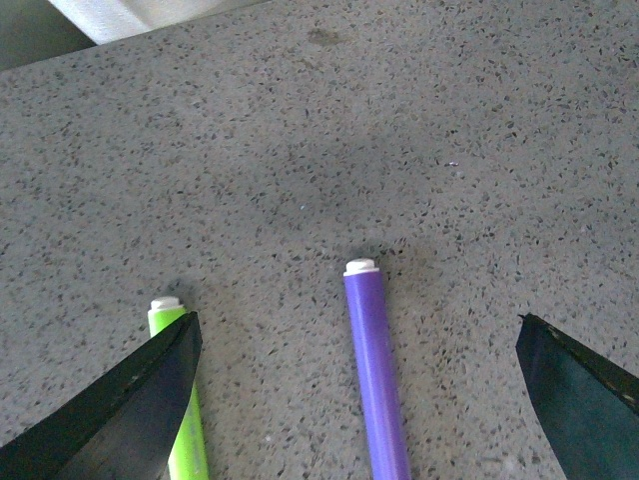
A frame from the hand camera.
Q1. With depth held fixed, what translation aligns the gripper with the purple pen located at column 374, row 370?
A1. Translate 1.3 cm to the right and 5.1 cm down.

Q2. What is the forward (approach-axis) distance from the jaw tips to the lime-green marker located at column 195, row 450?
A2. Approx. 2.2 cm.

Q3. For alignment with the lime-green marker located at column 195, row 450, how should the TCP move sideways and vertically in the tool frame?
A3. About 6.0 cm to the left and 8.6 cm down.

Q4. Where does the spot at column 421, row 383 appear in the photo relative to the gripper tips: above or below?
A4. In the photo, the spot at column 421, row 383 is below the gripper tips.

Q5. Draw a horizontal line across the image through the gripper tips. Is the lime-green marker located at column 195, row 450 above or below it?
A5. In the image, the lime-green marker located at column 195, row 450 is below the gripper tips.

